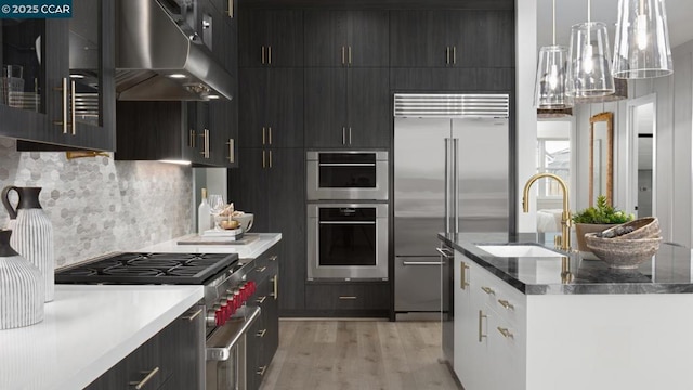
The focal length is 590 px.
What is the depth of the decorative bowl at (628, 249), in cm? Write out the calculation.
Endpoints: (585, 239), (661, 243)
Real span ≈ 29.6 cm
Apparent span = √((661 - 585)² + (243 - 239)²) = 76 px
Distance from the camera = focal length × real span / apparent span = 590 × 29.6 / 76 = 229.8 cm
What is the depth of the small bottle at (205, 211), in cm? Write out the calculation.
Endpoints: (203, 188), (203, 233)
Real span ≈ 30.1 cm
Apparent span = 233 - 188 = 45 px
Distance from the camera = focal length × real span / apparent span = 590 × 30.1 / 45 = 394.6 cm
